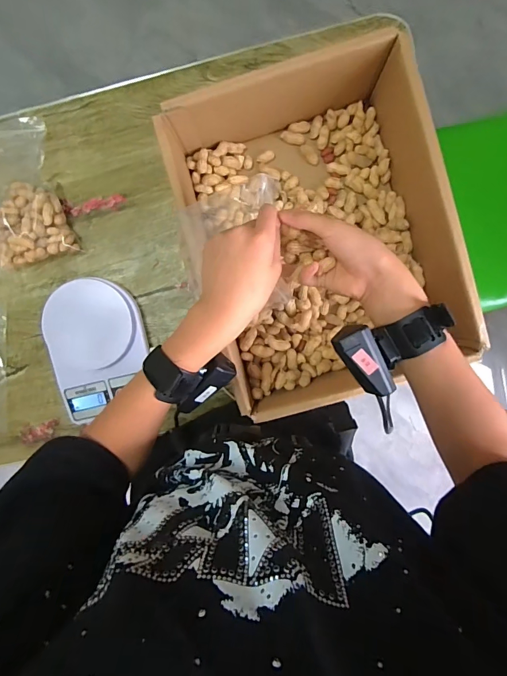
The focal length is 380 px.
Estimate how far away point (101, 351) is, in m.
0.57
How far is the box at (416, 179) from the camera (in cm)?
50.6
